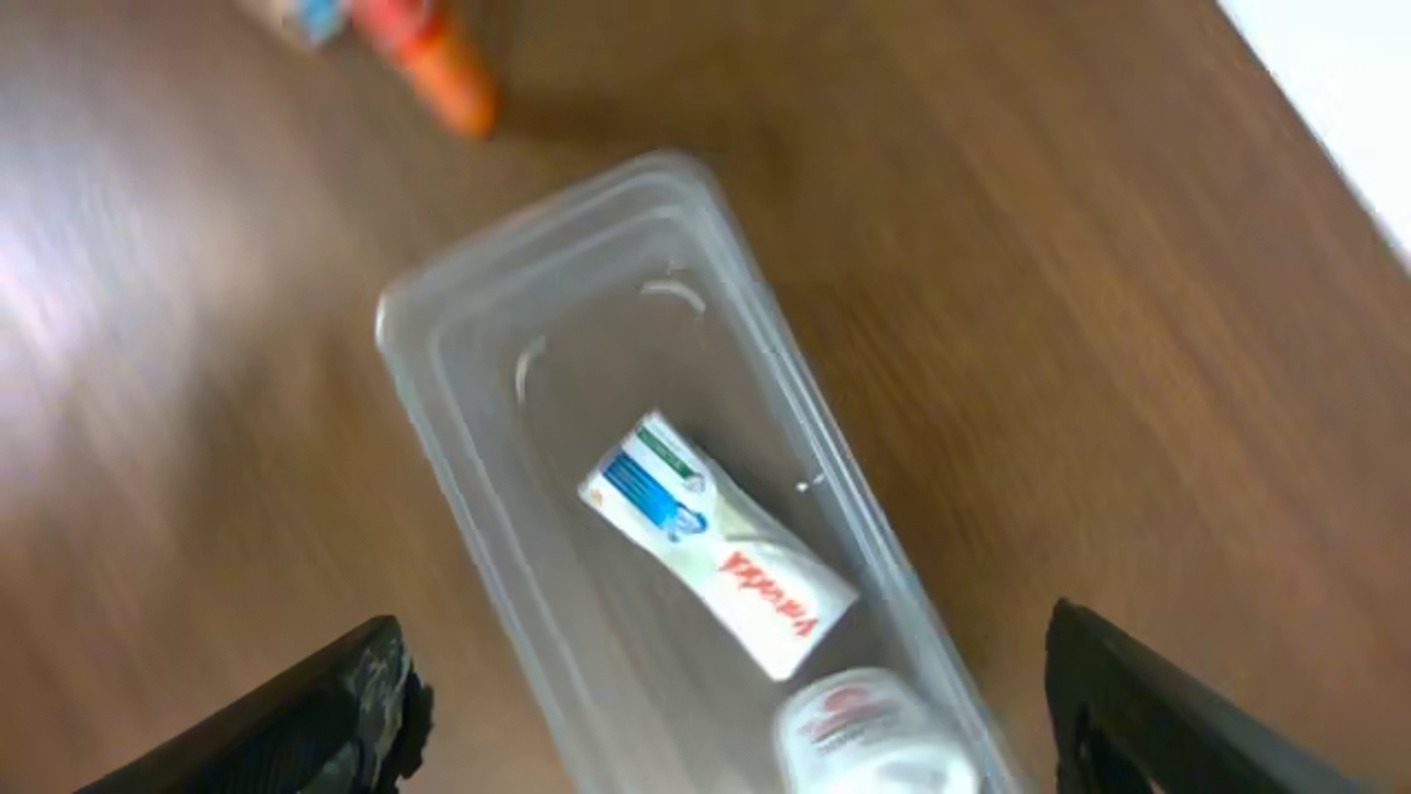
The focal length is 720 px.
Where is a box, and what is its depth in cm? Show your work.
Pixel: (717, 541)
Endpoints: (612, 450), (820, 641)
Span in the image = √((820 - 612)² + (641 - 450)²) = 282 px
True span ≈ 12.0 cm
Distance = focal length · true span / span in the image = 720 · 12.0 / 282 = 30.6 cm
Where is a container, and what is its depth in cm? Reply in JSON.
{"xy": [419, 331], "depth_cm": 35.1}
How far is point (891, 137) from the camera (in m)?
0.35
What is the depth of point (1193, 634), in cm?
33.3
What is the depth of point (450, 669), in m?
0.34
